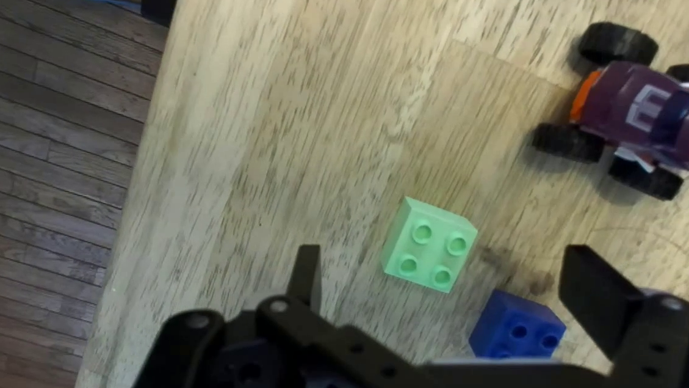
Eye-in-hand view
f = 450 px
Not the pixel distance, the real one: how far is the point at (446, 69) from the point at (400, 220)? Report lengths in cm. 6.7 centimeters.
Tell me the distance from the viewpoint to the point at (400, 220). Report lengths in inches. 7.7 inches.
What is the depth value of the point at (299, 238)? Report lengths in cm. 20.8 centimeters.
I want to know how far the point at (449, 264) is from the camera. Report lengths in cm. 19.2 centimeters.
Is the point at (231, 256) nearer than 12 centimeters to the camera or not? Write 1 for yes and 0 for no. 0
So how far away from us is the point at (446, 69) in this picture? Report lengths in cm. 19.0 centimeters.
